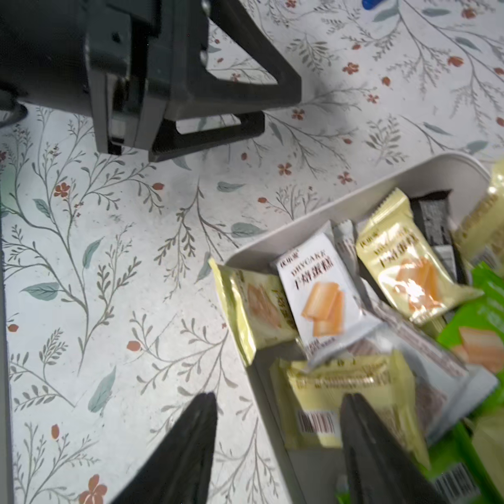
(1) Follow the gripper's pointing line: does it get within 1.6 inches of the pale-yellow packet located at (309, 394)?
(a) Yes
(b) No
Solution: b
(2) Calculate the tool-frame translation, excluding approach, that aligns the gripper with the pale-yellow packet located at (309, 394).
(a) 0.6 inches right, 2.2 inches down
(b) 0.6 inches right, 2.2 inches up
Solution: a
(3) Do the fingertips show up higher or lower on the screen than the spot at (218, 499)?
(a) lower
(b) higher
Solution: b
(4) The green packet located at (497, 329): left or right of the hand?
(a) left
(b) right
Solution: b
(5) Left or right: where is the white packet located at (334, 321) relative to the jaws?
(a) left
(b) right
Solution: b
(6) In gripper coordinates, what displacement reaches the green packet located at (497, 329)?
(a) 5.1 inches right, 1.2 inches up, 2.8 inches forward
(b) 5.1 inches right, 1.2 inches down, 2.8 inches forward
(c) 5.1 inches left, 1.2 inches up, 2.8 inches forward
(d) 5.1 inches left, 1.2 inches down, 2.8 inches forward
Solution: b
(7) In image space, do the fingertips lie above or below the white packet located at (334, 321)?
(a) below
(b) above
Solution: a
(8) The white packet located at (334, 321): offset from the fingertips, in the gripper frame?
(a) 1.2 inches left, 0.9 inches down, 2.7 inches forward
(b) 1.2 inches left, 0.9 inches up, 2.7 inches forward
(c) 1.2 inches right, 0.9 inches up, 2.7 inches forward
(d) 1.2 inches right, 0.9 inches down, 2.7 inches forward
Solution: d
